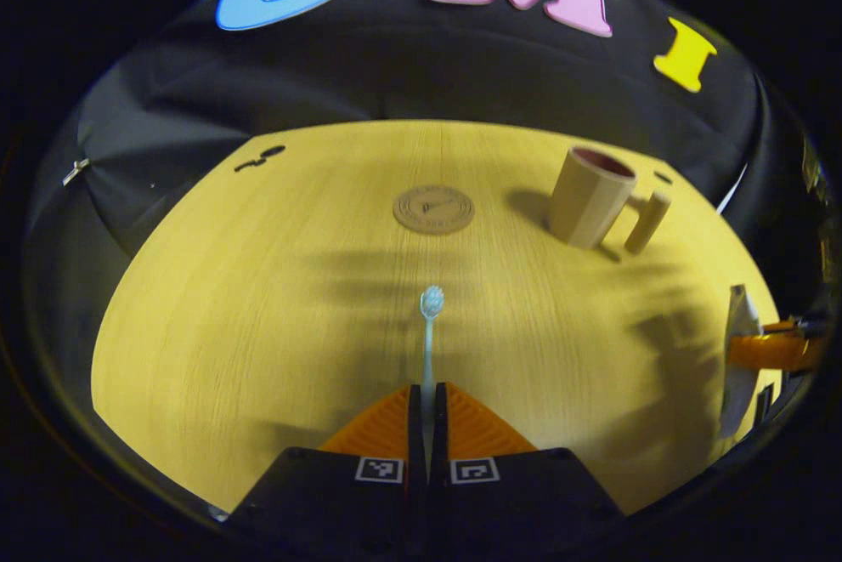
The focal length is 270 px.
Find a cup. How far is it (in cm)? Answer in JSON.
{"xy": [589, 196], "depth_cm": 21.5}
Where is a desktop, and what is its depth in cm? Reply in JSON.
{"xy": [244, 298], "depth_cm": 21.4}
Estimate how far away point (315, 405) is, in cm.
15.7
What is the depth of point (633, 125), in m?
0.42
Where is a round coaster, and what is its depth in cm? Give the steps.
Position in the image: (434, 208)
Edge pixels: (392, 210), (474, 210)
Size in pixels = 474 - 392 = 82 px
Physical size ≈ 9.3 cm
Depth = focal length × physical size / size in pixels = 270 × 9.3 / 82 = 30.6 cm
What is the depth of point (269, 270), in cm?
23.7
